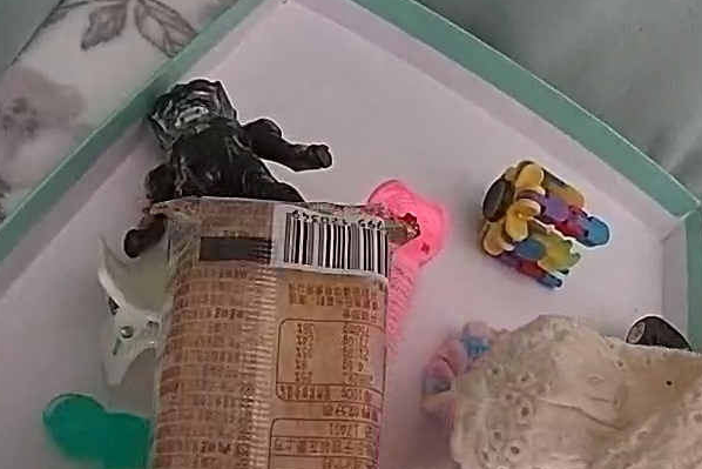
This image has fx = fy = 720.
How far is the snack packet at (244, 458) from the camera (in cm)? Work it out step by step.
True size ≈ 3.6 cm
Edges: (152, 453), (375, 467)
Size in pixels = √((375 - 152)² + (467 - 453)²) = 223 px
Depth = focal length × true size / size in pixels = 720 × 3.6 / 223 = 11.6 cm
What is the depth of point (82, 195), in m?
0.215
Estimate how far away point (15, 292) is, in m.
0.199
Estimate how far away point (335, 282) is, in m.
0.123
